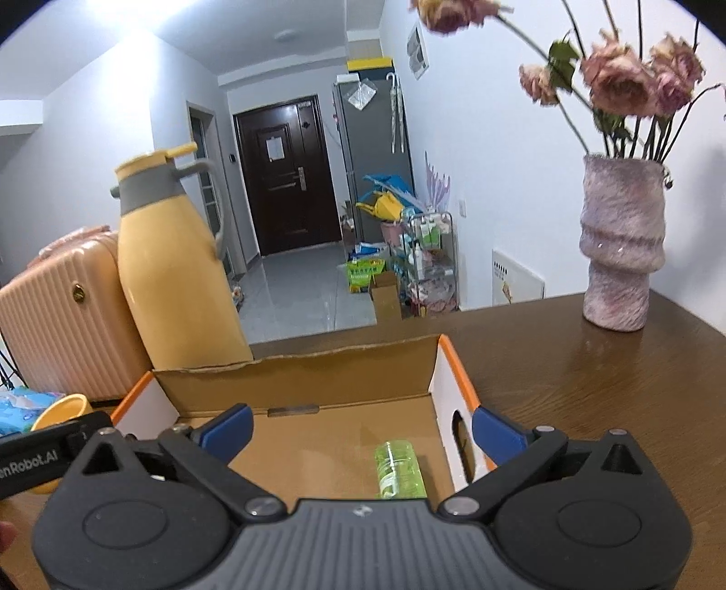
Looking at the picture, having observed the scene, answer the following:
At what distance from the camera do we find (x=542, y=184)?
33.70 inches

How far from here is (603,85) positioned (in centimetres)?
16.4

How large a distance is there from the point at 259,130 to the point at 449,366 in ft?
15.133

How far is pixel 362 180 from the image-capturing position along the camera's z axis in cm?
260.6

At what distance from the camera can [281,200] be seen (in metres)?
4.171

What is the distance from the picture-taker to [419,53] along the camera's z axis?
1.479m

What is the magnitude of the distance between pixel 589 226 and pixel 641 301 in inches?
5.06

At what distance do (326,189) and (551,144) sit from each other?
378.3 centimetres

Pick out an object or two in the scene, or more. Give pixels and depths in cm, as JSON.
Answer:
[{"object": "green plastic bottle", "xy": [399, 470], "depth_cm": 22.5}, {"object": "cardboard box", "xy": [318, 386], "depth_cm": 33.5}]

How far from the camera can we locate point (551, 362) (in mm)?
353

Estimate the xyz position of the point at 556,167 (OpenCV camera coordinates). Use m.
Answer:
(0.544, -0.453, 0.760)

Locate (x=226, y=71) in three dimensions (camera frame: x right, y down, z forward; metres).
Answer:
(-1.746, -3.243, 3.097)

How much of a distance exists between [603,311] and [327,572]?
1.592 ft

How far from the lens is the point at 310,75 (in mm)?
3427

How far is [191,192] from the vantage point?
2.693m

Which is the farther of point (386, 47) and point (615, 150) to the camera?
point (386, 47)

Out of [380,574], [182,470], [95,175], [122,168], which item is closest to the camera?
[380,574]

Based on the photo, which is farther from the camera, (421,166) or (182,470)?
(421,166)
